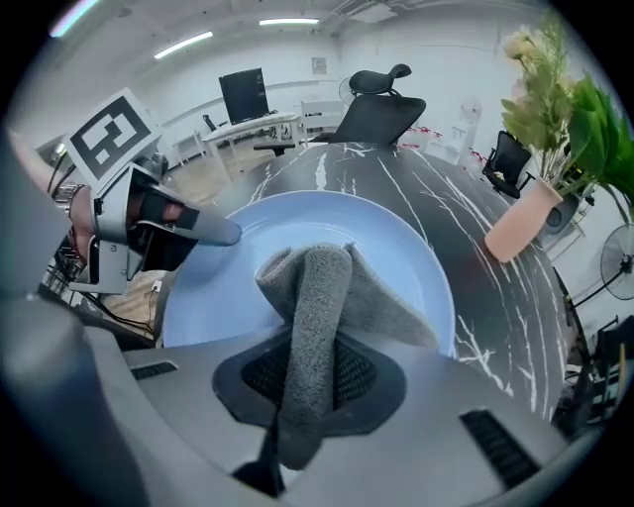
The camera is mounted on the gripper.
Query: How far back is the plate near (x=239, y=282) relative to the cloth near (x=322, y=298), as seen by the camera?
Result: about 62 millimetres
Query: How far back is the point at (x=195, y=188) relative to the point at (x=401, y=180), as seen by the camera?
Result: about 1759 millimetres
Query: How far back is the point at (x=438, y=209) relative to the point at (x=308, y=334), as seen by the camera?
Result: about 132 millimetres
